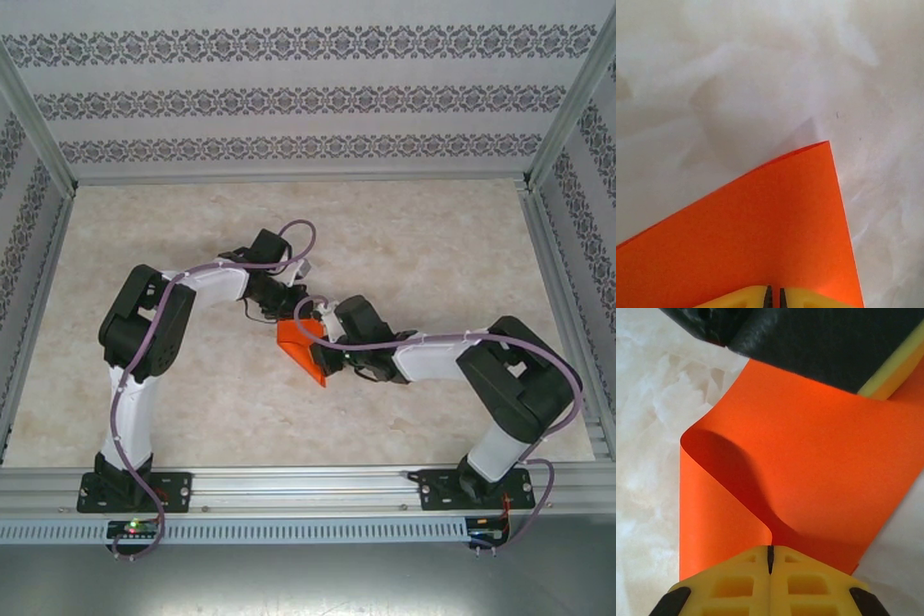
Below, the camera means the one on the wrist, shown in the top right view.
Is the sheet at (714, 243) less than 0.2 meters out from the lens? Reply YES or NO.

YES

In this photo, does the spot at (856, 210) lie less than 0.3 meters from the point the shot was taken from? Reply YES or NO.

YES

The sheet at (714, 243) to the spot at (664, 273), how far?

Approximately 0.013 meters

